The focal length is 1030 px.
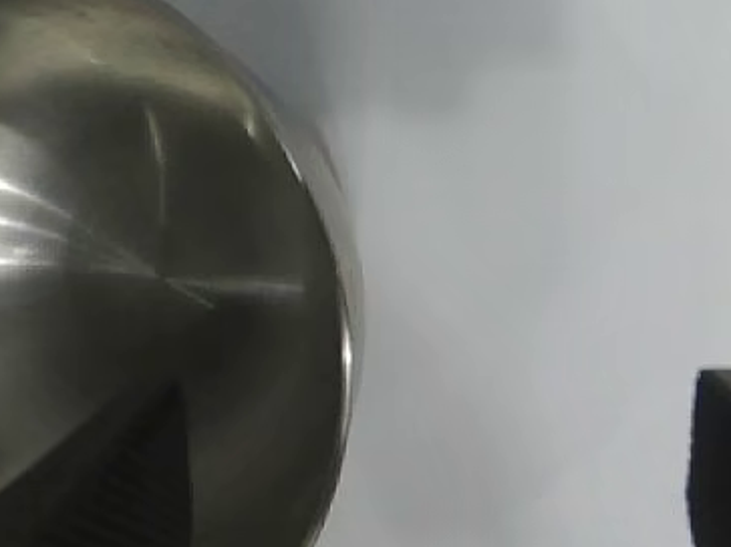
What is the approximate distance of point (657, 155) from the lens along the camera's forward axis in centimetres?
31.4

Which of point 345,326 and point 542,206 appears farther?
point 542,206

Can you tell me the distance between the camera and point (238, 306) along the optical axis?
338 millimetres

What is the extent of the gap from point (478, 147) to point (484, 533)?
0.125 meters

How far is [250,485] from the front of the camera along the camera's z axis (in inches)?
12.58

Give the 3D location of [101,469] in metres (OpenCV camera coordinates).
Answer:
(-0.024, 0.018, 0.098)

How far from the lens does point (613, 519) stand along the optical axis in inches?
12.98

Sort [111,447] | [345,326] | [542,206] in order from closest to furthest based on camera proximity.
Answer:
[111,447] < [345,326] < [542,206]

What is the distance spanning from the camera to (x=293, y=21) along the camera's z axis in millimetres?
336

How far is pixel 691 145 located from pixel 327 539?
0.175 m

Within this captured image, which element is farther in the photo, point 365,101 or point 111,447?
point 365,101

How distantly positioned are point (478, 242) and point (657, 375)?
69mm

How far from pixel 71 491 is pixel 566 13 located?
10.19 inches

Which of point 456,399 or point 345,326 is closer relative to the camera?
point 345,326

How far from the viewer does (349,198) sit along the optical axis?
1.111 feet

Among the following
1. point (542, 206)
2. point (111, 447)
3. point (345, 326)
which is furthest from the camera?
point (542, 206)

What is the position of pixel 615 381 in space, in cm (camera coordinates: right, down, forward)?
(7.8, 3.4, 32.5)

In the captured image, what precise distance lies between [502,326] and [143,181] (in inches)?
4.91

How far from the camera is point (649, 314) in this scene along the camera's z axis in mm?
320

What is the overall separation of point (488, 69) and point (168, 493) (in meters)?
0.234

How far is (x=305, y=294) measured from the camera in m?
0.329

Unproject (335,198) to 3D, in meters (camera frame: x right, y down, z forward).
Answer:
(-0.009, -0.023, 0.311)

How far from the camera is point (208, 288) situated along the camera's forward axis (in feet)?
1.113
